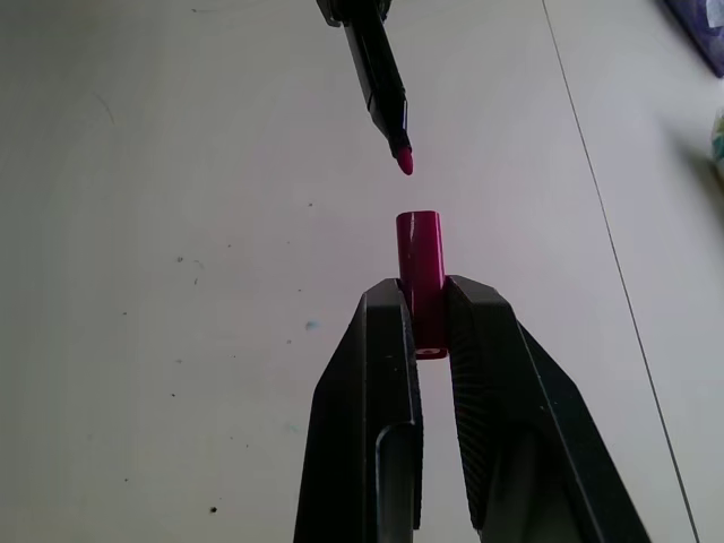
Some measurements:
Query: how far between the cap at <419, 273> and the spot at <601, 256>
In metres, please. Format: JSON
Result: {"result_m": 0.224}
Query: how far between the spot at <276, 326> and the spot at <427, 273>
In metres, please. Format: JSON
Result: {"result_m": 0.086}
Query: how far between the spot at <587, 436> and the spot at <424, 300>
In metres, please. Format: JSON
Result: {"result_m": 0.043}
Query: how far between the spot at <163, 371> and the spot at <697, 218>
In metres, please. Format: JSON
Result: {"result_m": 0.396}
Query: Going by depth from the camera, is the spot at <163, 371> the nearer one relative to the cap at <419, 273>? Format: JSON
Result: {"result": false}
